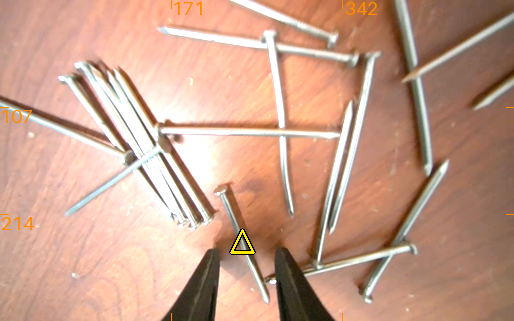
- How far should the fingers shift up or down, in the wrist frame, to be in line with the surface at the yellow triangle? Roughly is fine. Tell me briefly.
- Looks like 1 cm up.
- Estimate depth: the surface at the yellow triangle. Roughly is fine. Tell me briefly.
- 9 cm, roughly.
